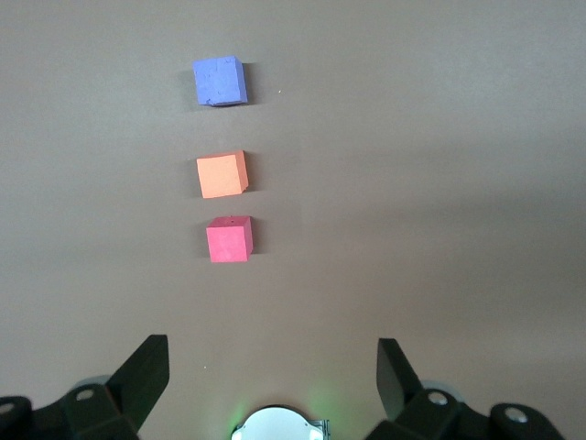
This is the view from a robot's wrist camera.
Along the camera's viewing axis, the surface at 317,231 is 60.9 cm out.
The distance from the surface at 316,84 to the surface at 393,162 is 17.2 cm.
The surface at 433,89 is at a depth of 53.8 cm.
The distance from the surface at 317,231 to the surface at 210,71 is 29.7 cm.
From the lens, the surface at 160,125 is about 56.9 cm away.
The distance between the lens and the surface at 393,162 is 57.2 cm.
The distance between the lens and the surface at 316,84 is 54.4 cm.
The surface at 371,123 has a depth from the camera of 55.6 cm.
